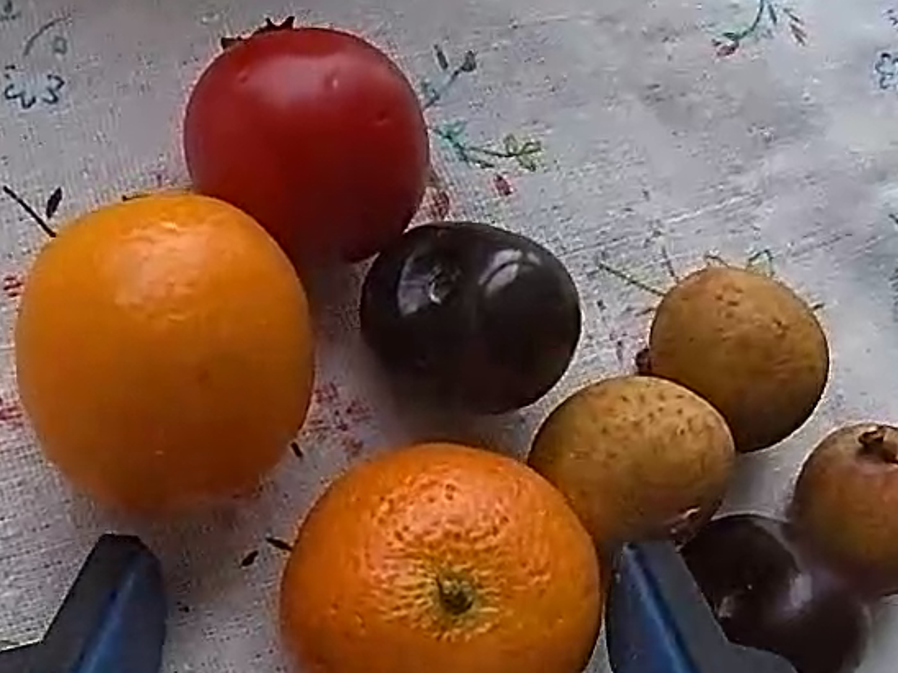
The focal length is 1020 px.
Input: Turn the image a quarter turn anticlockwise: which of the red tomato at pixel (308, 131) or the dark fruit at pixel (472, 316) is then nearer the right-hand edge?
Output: The dark fruit
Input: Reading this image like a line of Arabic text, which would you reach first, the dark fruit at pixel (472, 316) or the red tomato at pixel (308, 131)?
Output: The dark fruit
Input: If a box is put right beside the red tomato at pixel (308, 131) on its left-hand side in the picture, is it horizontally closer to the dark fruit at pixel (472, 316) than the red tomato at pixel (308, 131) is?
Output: No
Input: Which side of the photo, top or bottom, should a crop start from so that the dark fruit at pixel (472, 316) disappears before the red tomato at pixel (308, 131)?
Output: Bottom
